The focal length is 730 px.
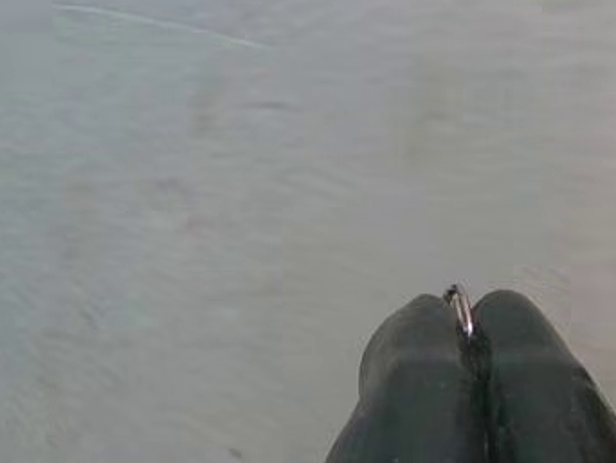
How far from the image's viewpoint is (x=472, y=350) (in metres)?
0.079

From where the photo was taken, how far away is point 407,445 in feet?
0.203

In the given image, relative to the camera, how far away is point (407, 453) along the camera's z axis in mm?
61

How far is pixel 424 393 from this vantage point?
0.222ft
